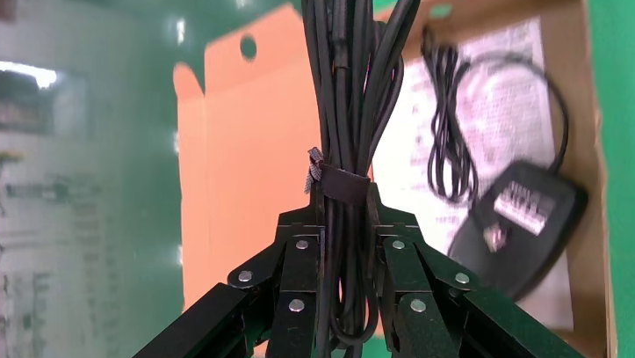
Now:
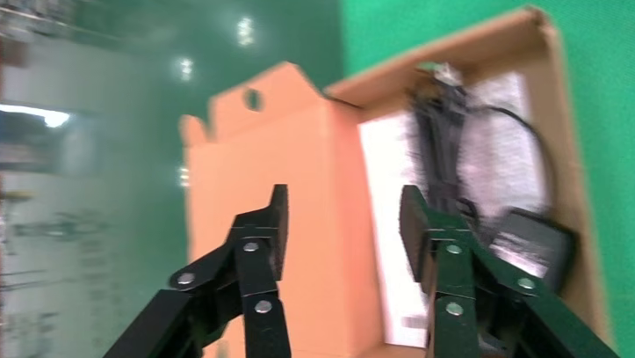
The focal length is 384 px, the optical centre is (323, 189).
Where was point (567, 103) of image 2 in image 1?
[588, 51]
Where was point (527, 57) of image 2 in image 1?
[547, 2]
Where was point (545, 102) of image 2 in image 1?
[564, 51]
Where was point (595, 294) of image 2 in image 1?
[603, 253]
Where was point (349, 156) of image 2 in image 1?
hidden
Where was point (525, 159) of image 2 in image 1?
[538, 113]
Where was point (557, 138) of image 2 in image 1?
[573, 90]
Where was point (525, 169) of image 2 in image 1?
[537, 123]
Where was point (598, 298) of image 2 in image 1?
[605, 257]
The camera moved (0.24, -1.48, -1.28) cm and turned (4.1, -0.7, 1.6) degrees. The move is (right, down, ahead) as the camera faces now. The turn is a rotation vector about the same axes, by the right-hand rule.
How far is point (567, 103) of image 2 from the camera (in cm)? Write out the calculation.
In image 1: (588, 51)
Lens distortion: small
With the camera's turn undone = (588, 51) rotated by (-4.1, 0.7, -1.6) degrees = (585, 73)
Shift in y = 73 - 103 = -30 px
Pixels from centre = 73 - 189 = -116 px
Depth = (focal length * move down - pixels from centre * move ahead) / shift = (384 * (-1.48) - (-116) * (-1.28)) / (-30) = (-568.32 - 148.48) / (-30) = -716.8 / (-30) = 23.9 cm
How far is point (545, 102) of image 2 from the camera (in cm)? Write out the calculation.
In image 1: (564, 51)
Lens distortion: small
With the camera's turn undone = (564, 51) rotated by (-4.1, 0.7, -1.6) degrees = (561, 74)
Shift in y = 74 - 102 = -28 px
Pixels from centre = 74 - 189 = -115 px
Depth = (focal length * move down - pixels from centre * move ahead) / shift = (384 * (-1.48) - (-115) * (-1.28)) / (-28) = (-568.32 - 147.2) / (-28) = -715.52 / (-28) = 25.6 cm
